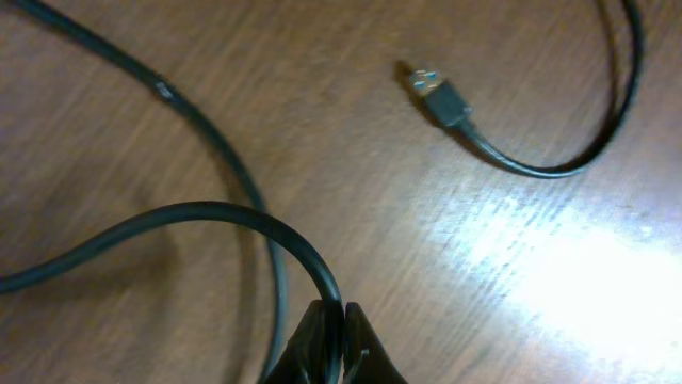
Let me know the depth of point (421, 266). Measure in inches. Just the number.
Answer: 6.7
How far do you reckon point (628, 364) is from point (421, 266) (inches)? Just the number.
Answer: 6.1
What is the direct line distance between point (604, 290) and point (296, 62) (inches)? Just the number.
Answer: 8.4
What distance separates point (66, 300) from the camera (inches)? Just the number.
Answer: 5.3
Can you tell how far point (604, 290) is from the camera (inches)? Just the number.
Answer: 7.9
